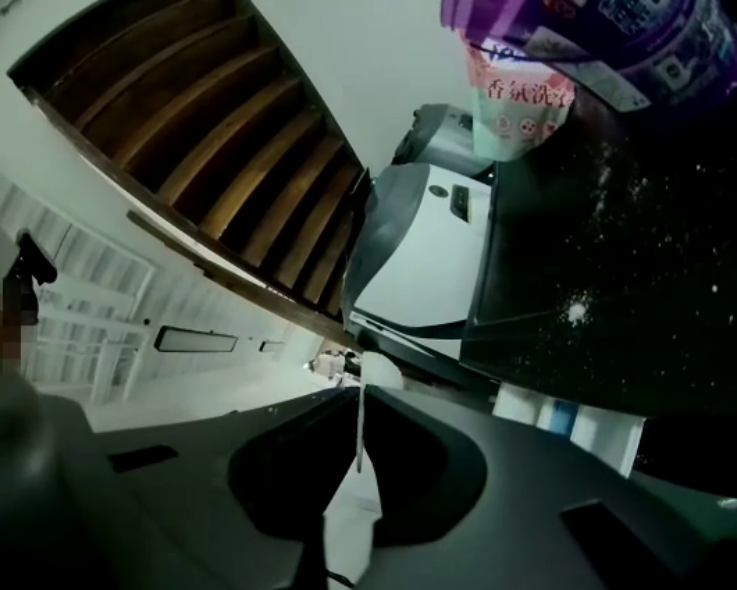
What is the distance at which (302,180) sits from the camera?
127.2 cm

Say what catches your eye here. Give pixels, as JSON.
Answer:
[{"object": "thin handle", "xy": [359, 432]}]

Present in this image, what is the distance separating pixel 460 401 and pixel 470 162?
155.1 centimetres

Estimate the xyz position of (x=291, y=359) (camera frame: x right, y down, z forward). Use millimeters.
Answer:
(-1665, 1417, 4307)

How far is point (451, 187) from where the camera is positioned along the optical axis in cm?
51.8

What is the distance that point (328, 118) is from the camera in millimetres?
1246

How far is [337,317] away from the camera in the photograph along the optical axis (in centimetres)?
177.1

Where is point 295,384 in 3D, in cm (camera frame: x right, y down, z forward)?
(-145.7, 182.2, 393.5)

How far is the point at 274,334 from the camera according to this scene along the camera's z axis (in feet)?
13.56

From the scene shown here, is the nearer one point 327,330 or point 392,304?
point 392,304

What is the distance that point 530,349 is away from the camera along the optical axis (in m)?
0.14

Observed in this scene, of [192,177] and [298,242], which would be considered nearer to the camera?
[192,177]

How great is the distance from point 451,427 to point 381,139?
1751 mm

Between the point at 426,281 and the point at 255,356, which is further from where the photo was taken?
the point at 255,356

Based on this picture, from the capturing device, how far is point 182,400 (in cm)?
195.2

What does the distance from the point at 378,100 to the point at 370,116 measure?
5.45 inches

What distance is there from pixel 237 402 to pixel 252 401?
0.912 ft

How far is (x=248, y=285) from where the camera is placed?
4.954 feet
